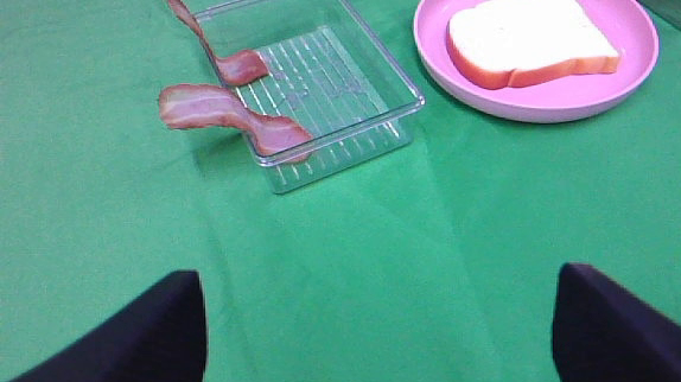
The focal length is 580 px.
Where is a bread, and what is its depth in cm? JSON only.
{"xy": [517, 40], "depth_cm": 51.2}
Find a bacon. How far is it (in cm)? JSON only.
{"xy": [188, 106], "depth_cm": 40.6}
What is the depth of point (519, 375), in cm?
35.1
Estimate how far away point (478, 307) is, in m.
0.379
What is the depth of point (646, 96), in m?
0.502
